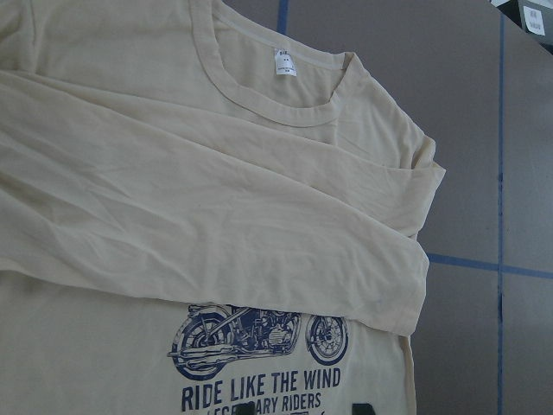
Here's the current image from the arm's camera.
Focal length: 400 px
Query: Where in the image can you see the shirt? It may not be in the frame, in which case answer "absent".
Result: (216, 173)
Query: From where this photo was taken, how far away is point (77, 369)? In cm, please. Number only.
Result: 26.0
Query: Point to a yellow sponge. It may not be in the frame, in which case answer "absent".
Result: absent
Query: the depth at point (198, 171)? In cm, please. Number only.
Result: 31.1
